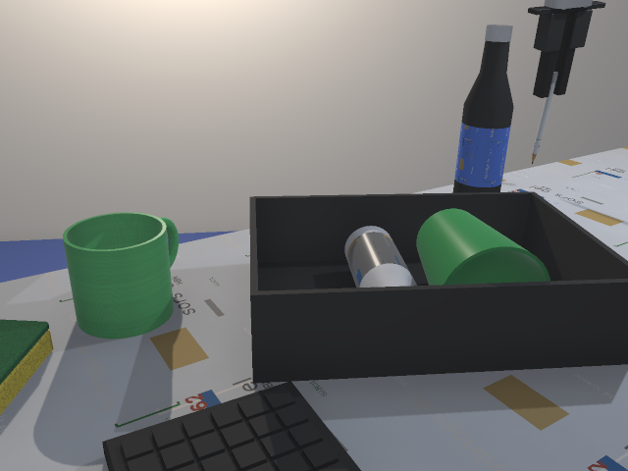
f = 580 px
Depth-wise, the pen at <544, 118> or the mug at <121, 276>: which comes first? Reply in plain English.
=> The mug is closer to the camera.
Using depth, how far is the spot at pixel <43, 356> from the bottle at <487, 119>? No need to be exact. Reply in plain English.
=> Best guess: 54 cm.
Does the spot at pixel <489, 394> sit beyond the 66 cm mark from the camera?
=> No.
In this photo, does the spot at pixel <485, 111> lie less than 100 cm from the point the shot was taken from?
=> Yes.
